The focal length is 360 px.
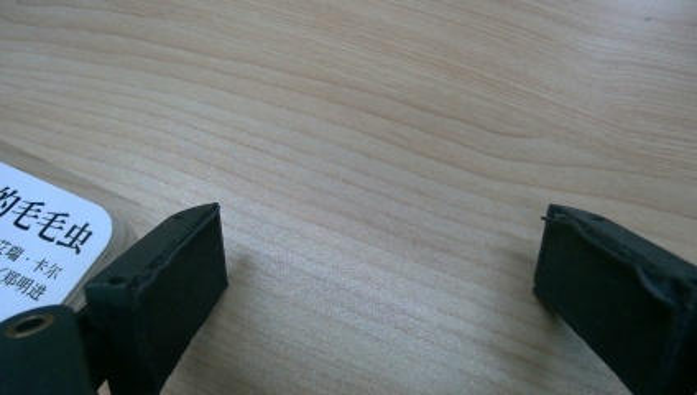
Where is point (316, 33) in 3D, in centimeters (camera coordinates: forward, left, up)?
(14.5, 1.3, 6.7)

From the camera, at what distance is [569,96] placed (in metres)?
0.13

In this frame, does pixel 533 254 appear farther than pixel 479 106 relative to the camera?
No

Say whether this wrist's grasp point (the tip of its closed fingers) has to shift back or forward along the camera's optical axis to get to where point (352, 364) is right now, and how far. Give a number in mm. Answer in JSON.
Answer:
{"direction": "back", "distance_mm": 24}

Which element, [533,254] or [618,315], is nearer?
[618,315]

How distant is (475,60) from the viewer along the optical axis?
138 mm

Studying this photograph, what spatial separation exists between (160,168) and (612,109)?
0.514 ft

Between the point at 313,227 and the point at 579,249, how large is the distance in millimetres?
66

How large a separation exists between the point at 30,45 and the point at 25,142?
52 millimetres

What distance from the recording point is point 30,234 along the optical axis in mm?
93

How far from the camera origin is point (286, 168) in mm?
115

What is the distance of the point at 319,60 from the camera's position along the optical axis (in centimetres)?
13.8

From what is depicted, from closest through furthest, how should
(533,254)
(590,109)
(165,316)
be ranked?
(165,316) < (533,254) < (590,109)

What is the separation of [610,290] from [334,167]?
0.08 metres

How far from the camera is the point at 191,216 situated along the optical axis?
0.08 metres

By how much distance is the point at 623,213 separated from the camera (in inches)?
4.23

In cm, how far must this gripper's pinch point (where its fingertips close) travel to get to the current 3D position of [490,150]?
4.5

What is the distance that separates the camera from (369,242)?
10.3 cm

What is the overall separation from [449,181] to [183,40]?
4.69 inches

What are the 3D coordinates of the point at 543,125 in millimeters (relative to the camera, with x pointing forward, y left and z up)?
(123, -68, 25)

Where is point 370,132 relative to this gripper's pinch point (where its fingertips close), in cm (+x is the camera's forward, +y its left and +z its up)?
(0.9, 0.1, 2.9)

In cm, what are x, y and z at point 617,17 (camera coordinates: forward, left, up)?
(14.9, -11.3, 7.6)

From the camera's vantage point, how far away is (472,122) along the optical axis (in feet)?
0.41

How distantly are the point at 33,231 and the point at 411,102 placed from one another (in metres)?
0.12

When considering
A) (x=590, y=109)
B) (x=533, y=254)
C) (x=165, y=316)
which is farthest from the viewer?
(x=590, y=109)

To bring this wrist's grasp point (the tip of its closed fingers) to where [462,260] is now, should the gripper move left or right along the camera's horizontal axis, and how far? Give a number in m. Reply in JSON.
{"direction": "right", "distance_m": 0.024}

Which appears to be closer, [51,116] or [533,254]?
[533,254]
